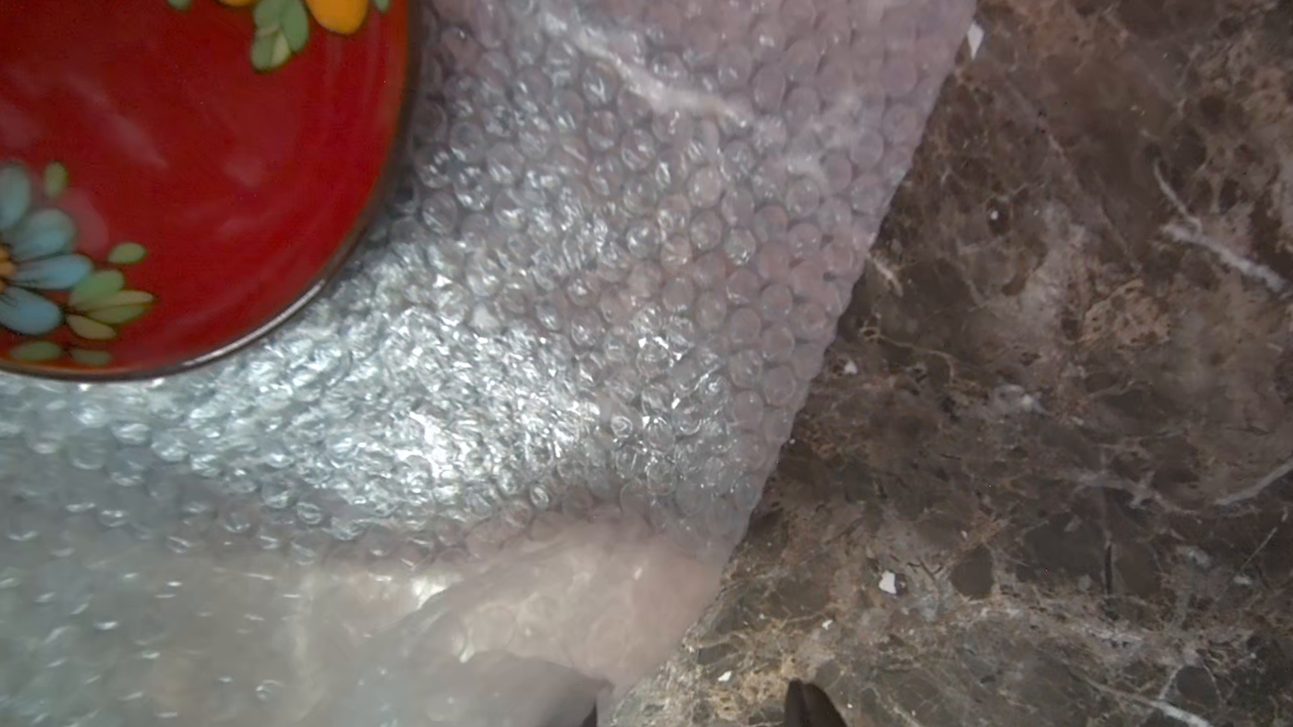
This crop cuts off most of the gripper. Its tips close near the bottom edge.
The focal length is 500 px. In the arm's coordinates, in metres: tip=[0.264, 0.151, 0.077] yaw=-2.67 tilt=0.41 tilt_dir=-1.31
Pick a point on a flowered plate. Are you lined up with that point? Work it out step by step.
Flowered plate: at (190, 102)
Going straight down, the gripper lands at: (668, 585)
Offset right in the image ~ -0.123 m
Offset up in the image ~ 0.124 m
Image right, in the arm's axes = (cos(yaw), sin(yaw)) = (cos(-2.67), sin(-2.67)) = (-0.891, -0.454)
Image up, in the arm's axes = (-sin(yaw), cos(yaw)) = (0.454, -0.891)
Move = offset right * image right + offset up * image up = -0.123 * (-0.891, -0.454) + 0.124 * (0.454, -0.891) = (0.166, -0.055) m
Goal = tip + move = (0.264, 0.151) + (0.166, -0.055) = (0.430, 0.096) m
Distance to move = sqrt(0.166**2 + (-0.055)**2) = 0.175 m
Lined up (within 0.02 m)? 0.175 >= 0.02, so no
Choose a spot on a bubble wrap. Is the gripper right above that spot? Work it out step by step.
Bubble wrap: at (324, 554)
Going straight down, the gripper lands at: (668, 585)
Offset right in the image ~ -0.101 m
Offset up in the image ~ 0.011 m
Image right, in the arm's axes = (cos(yaw), sin(yaw)) = (cos(-2.67), sin(-2.67)) = (-0.891, -0.454)
Image up, in the arm's axes = (-sin(yaw), cos(yaw)) = (0.454, -0.891)
Move = offset right * image right + offset up * image up = -0.101 * (-0.891, -0.454) + 0.011 * (0.454, -0.891) = (0.095, 0.036) m
Goal = tip + move = (0.264, 0.151) + (0.095, 0.036) = (0.359, 0.187) m
Distance to move = sqrt(0.095**2 + 0.036**2) = 0.102 m
Lined up (within 0.02 m)? 0.102 >= 0.02, so no
